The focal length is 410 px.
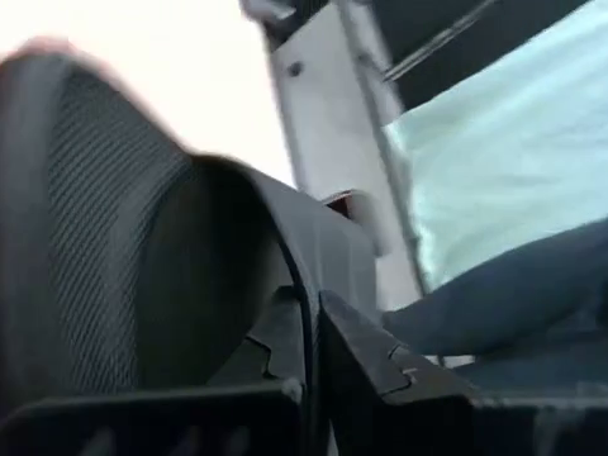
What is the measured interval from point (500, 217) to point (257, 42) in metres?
1.724

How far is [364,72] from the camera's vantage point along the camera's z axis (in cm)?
244.3

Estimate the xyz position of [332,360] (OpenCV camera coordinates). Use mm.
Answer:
(6, 27, 85)

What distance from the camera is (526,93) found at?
5.709 feet

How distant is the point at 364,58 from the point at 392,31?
10.32 inches

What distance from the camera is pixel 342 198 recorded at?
0.913 feet

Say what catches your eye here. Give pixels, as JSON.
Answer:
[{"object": "black slide", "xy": [42, 241]}, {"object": "ribbed sole", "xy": [17, 228]}]

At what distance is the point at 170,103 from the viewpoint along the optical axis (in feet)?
0.851

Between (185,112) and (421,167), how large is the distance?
6.482ft

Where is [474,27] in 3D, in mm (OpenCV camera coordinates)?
(846, -1003, 2108)

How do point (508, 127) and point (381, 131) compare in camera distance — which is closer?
point (508, 127)

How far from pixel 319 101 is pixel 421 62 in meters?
0.733

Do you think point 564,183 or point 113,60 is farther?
point 564,183

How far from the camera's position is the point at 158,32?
0.898 feet

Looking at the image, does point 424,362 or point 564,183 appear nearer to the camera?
point 424,362

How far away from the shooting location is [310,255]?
11.2 cm

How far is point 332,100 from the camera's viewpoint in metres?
2.096

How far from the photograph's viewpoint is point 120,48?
0.246m
